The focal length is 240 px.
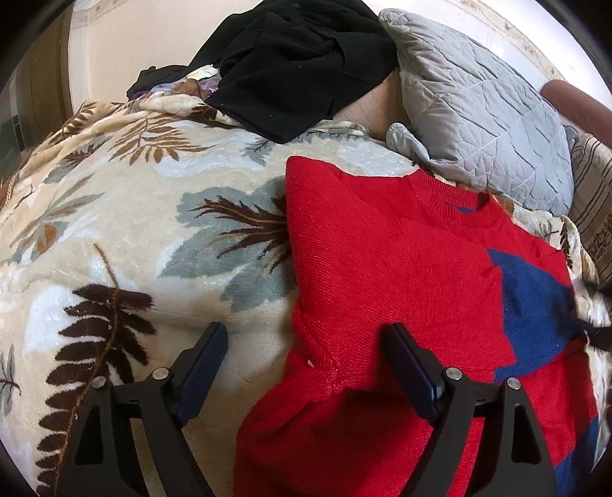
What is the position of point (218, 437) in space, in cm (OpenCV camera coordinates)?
(-3.8, 7.5, 7.6)

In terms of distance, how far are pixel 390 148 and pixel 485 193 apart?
0.503 ft

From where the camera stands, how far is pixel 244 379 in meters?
0.095

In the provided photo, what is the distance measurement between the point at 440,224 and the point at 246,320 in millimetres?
183

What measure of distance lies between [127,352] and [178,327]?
0.108ft

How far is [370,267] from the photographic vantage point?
124mm

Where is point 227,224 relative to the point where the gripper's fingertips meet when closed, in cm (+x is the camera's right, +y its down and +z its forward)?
(-5.4, -6.2, 2.5)

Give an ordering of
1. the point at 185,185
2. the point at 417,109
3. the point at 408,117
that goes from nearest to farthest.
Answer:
the point at 185,185, the point at 417,109, the point at 408,117

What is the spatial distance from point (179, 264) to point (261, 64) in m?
0.336

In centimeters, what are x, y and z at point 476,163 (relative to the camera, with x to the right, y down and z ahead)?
(23.4, -13.7, 23.8)

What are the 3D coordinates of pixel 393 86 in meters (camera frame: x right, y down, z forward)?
(0.154, -0.313, 0.306)

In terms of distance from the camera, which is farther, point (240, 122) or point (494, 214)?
point (240, 122)

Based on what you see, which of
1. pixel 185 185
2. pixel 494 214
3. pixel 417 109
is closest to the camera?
pixel 185 185

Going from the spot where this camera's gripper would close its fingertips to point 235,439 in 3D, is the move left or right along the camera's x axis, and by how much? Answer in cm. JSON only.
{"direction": "left", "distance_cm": 3.0}

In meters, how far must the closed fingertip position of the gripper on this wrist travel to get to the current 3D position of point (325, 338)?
0.039

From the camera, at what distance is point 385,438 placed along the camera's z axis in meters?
0.077

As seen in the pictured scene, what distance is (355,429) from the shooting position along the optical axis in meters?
0.080

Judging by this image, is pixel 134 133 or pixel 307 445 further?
pixel 134 133

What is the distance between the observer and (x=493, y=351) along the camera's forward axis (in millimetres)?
102

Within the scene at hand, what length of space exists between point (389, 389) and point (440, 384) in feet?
0.109

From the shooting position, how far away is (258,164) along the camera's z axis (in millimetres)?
219

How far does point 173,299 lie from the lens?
11.2cm

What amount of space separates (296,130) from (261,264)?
22.9 centimetres

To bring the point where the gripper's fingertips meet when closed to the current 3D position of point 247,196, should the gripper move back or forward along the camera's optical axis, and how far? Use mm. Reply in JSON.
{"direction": "forward", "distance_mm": 51}

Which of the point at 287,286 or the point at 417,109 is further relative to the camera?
the point at 417,109

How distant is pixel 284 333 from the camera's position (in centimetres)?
11.4

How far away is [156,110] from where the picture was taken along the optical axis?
250 millimetres
